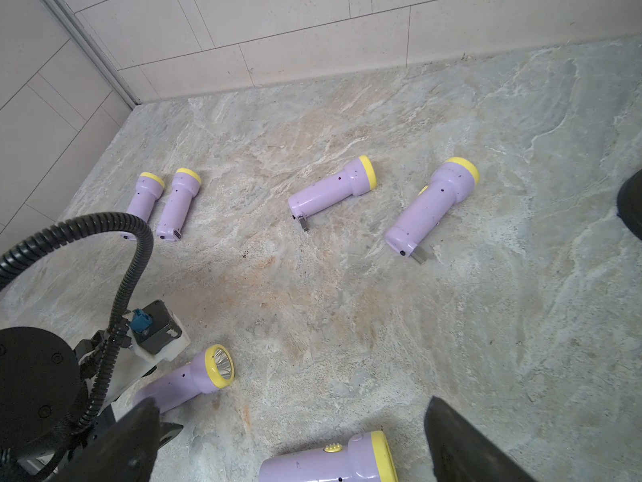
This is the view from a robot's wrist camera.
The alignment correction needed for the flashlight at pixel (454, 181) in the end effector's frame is 19.0 centimeters right and 2.0 centimeters up.
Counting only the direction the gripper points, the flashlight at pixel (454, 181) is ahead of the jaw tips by 25.4 centimeters.
